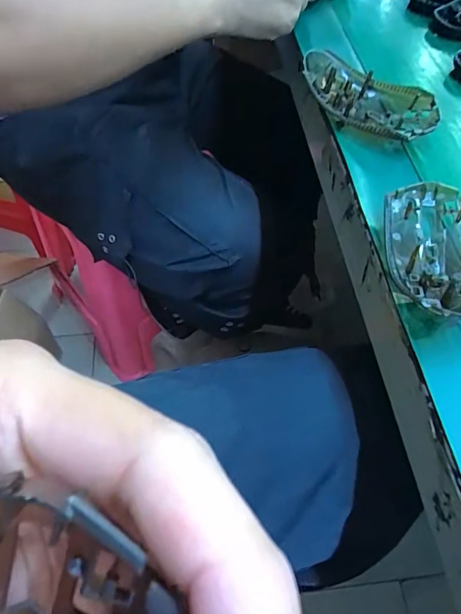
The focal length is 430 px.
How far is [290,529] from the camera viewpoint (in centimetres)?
28.9

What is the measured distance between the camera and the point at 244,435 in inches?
11.06

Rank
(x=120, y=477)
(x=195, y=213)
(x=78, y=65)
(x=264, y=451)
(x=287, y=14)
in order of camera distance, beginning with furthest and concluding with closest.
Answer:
(x=195, y=213)
(x=287, y=14)
(x=78, y=65)
(x=264, y=451)
(x=120, y=477)

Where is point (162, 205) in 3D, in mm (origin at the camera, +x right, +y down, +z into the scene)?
(-80, -119, 507)

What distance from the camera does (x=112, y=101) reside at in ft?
1.834

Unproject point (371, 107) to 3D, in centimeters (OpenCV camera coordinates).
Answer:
(11.6, -16.5, 35.8)

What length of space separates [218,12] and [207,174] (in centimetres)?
19.7

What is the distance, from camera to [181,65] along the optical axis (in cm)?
62.3

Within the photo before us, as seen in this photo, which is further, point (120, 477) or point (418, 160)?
point (418, 160)

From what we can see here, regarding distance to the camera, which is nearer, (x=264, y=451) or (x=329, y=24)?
(x=264, y=451)

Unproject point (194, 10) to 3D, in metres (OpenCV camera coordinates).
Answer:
(-0.030, -0.244, 0.356)

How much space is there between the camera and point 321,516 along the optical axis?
11.46 inches

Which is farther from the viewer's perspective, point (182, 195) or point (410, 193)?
point (182, 195)

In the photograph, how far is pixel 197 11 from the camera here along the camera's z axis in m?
0.357

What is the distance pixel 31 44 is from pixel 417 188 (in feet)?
0.889

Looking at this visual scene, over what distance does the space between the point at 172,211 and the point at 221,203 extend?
0.190 feet

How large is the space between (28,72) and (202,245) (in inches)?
9.81

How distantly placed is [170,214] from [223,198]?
0.066 m

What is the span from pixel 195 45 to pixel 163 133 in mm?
173

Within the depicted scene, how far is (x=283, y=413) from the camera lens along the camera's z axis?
0.286 m

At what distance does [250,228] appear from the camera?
1.644ft

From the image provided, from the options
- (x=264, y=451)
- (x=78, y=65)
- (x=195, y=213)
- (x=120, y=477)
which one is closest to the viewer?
(x=120, y=477)

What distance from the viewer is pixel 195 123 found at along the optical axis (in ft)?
2.214
